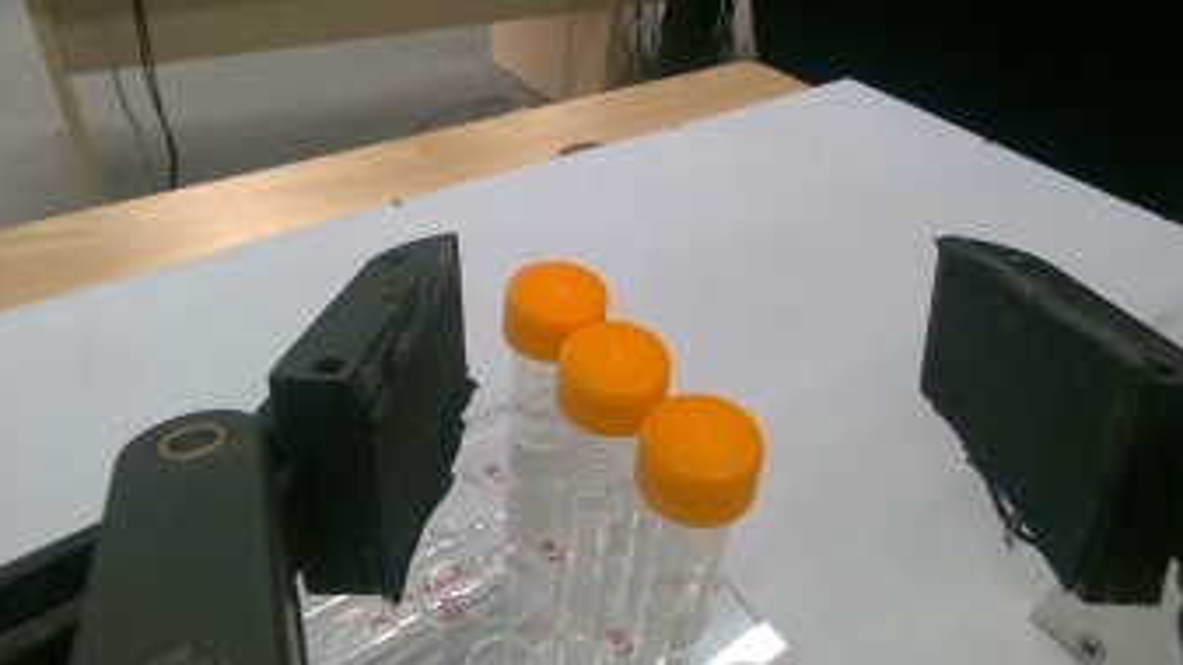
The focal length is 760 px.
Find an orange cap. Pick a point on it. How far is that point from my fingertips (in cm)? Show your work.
Where the fingertips would meet: pixel (686, 289), depth ≈ 11.2 cm
Orange cap: pixel (698, 460), depth ≈ 12.2 cm
Forward = object depth - fingertip depth = 12.2 - 11.2 = 1.0 cm
Right of the fingertips ≈ 0.3 cm
Down from the fingertips ≈ 2.8 cm
Straight-line distance = sqrt(forward^2 + right^2 + down^2) = sqrt(1.0^2 + 0.3^2 + 2.8^2) = 3.0 cm
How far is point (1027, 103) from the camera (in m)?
1.122
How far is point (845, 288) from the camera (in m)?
0.379
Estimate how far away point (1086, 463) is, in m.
0.076
